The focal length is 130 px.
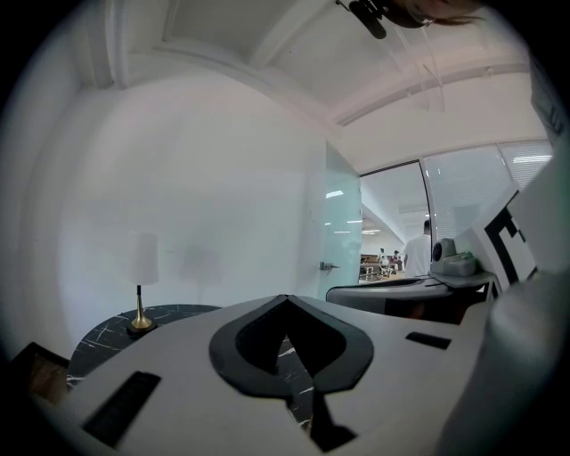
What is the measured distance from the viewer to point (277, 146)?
1.049 m

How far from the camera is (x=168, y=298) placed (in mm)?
551

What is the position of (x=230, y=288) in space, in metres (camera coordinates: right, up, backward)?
(-0.341, -0.365, -0.768)

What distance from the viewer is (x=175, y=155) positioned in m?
0.608

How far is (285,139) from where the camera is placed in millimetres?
1108

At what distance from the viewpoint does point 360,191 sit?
5.763 ft

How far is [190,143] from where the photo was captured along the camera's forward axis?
654 mm

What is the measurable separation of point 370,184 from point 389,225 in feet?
6.047

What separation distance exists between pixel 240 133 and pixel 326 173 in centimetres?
87.9

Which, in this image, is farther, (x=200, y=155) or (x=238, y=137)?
(x=238, y=137)

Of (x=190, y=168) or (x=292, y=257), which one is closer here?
(x=190, y=168)

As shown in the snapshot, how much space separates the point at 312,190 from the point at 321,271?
767 millimetres

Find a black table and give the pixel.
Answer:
(99, 337)

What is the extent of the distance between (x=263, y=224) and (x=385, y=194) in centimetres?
249.6

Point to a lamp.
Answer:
(140,322)

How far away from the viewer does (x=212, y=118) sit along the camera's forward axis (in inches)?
28.62

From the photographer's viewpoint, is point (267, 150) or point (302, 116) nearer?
point (267, 150)

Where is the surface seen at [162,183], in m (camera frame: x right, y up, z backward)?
(-0.678, 0.260, -0.571)

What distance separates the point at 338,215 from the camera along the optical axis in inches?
53.76
